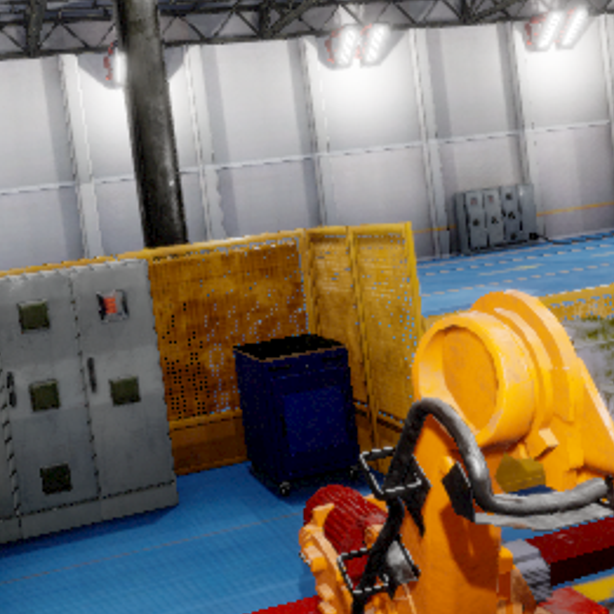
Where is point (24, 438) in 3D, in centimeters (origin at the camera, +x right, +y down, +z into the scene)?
(-240, 110, 613)

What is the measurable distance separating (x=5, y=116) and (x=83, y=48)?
3.22 metres

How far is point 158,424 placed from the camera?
6.59 metres

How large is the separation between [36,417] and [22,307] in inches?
37.3

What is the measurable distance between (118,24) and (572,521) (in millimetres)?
7457

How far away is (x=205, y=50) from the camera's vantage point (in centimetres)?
2349

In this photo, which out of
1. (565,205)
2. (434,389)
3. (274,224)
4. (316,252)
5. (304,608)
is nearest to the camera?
(434,389)

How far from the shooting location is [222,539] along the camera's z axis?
235 inches

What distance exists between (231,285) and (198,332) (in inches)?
22.8

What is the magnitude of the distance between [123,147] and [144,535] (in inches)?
727

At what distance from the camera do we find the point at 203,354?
296 inches

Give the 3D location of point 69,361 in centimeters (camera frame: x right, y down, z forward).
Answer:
(-205, 45, 623)

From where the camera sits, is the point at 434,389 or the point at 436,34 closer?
the point at 434,389

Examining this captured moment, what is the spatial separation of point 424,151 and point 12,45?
46.6 feet

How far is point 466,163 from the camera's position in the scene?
27.6 m

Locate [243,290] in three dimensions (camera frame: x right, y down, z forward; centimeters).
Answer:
(-69, -19, 762)

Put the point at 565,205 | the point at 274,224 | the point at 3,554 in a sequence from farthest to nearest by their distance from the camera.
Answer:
the point at 565,205 > the point at 274,224 > the point at 3,554

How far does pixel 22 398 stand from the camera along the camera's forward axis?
6094 millimetres

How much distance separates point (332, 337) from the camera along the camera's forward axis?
25.2 ft

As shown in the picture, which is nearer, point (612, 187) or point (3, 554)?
point (3, 554)

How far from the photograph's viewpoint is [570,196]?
2946 cm

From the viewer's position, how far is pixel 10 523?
243 inches

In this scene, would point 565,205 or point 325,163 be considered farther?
point 565,205
